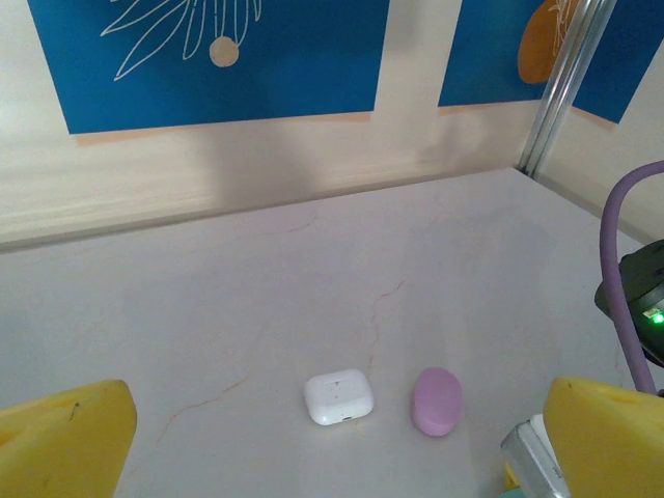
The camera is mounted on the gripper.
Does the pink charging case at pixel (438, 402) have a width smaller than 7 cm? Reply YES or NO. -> YES
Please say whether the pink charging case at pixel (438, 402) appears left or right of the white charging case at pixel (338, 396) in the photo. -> Right
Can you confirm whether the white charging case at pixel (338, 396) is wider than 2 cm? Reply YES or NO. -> YES
